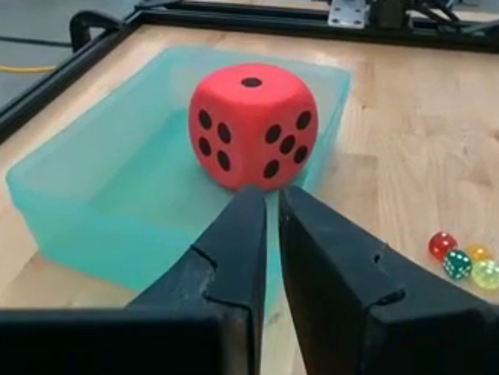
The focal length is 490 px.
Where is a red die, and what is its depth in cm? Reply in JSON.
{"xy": [254, 126], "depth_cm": 37.6}
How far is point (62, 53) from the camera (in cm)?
275.7
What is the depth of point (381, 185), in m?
0.415
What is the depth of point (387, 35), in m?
0.672
